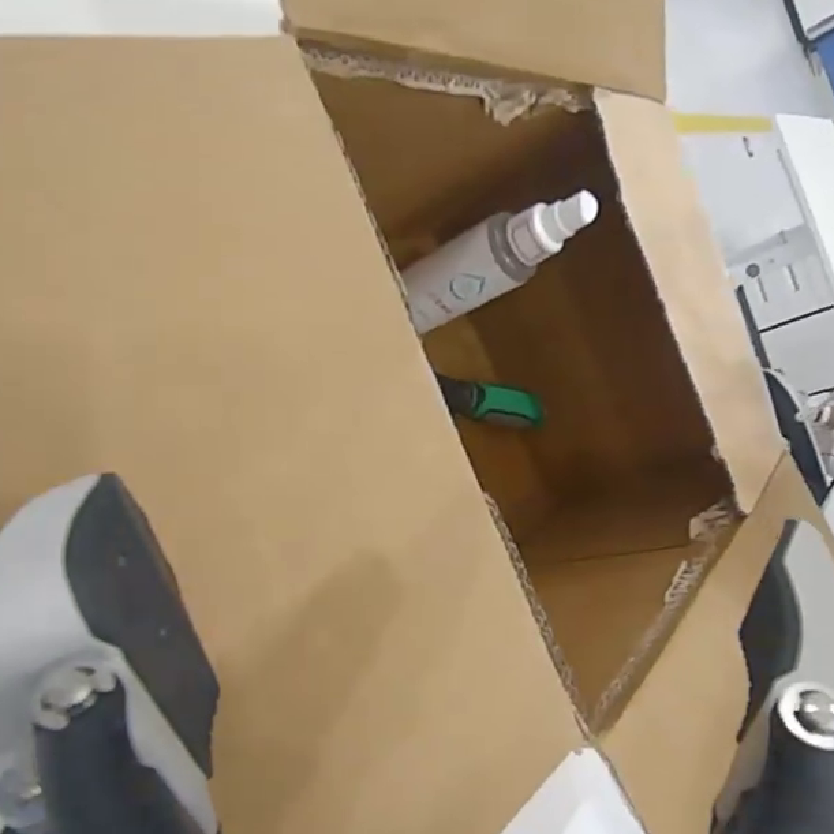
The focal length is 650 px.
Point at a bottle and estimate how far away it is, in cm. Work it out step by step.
Pixel: (494, 260)
Edge pixels: (482, 222), (518, 285)
Span in pixels = sqrt((518 - 482)**2 + (285 - 222)**2) = 73 px
True span ~ 3.8 cm
Distance = focal length * true span / span in pixels = 650 * 3.8 / 73 = 33.8 cm
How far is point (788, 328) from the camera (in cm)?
294.8
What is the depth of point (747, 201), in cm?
348.2
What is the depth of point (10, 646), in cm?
7.9
